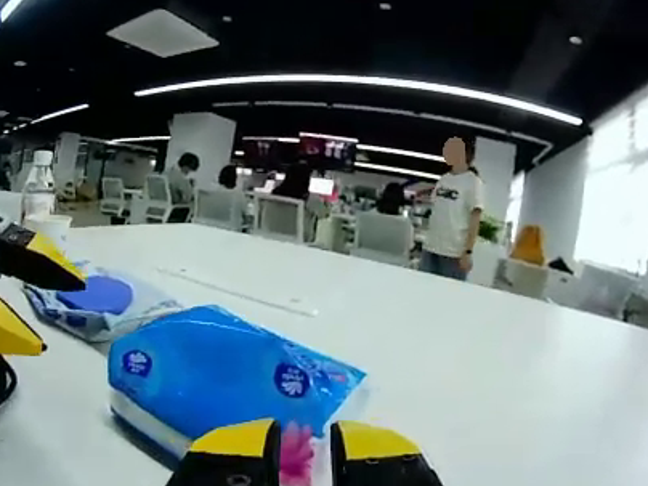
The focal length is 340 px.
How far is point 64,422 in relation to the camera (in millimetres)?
138

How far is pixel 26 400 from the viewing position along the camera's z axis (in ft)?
0.46

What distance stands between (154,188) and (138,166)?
150.7cm

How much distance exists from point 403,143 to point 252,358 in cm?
555.9

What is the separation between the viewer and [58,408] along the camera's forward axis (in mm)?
147

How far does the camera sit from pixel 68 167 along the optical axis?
175.93 inches

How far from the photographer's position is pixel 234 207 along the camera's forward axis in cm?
352.3

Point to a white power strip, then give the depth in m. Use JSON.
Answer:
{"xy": [236, 297], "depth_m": 0.449}

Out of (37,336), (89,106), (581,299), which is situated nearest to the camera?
(37,336)

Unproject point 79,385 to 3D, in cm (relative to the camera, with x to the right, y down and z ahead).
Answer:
(-17.2, 9.8, 17.8)

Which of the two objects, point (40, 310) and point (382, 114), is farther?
point (382, 114)

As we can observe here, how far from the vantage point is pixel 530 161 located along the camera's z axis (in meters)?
5.20

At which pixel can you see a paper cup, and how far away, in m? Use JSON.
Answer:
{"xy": [50, 225], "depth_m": 0.332}

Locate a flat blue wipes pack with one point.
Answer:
[95, 305]

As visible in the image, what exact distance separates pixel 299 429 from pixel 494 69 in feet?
14.37

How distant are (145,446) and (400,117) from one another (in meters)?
5.67

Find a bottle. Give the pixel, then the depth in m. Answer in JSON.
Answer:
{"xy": [39, 186], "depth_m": 0.363}

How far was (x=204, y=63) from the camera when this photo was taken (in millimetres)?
4120

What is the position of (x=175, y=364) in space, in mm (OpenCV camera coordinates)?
(-78, 64, 159)

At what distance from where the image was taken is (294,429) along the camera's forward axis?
13.7 centimetres

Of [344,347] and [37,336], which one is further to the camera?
[344,347]
